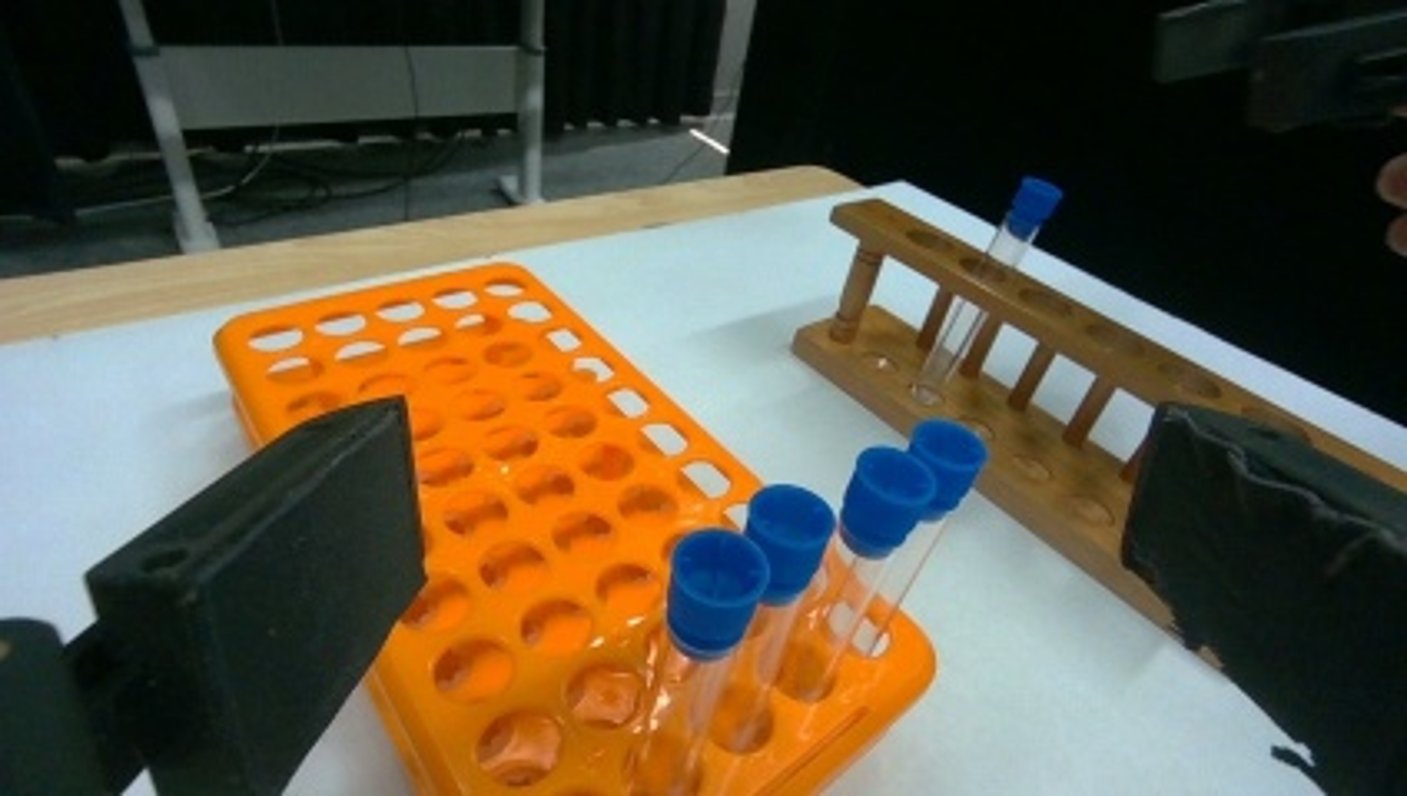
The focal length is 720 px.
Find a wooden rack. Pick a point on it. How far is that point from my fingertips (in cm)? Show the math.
Where the fingertips would meet: at (765, 447), depth ≈ 11.4 cm
Wooden rack: at (1056, 482), depth ≈ 31.9 cm
Forward = object depth - fingertip depth = 31.9 - 11.4 = 20.5 cm
Right of the fingertips ≈ 14.7 cm
Down from the fingertips ≈ 2.9 cm
Straight-line distance = √(forward² + right² + down²) = √(20.5² + 14.7² + 2.9²) = 25.4 cm
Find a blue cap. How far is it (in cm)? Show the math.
Position in the image: (721, 562)
Edges: (711, 659), (723, 531)
Apparent size = √((723 - 711)² + (659 - 531)²) = 129 px
Actual size ≈ 2.2 cm
Distance = focal length × actual size / apparent size = 720 × 2.2 / 129 = 12.3 cm
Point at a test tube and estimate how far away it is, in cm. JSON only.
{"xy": [1036, 194], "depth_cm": 28.7}
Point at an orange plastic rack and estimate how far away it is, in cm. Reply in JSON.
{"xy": [572, 472], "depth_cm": 22.7}
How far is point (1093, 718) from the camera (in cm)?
24.3
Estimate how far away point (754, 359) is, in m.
0.383
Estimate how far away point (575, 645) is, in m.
0.184
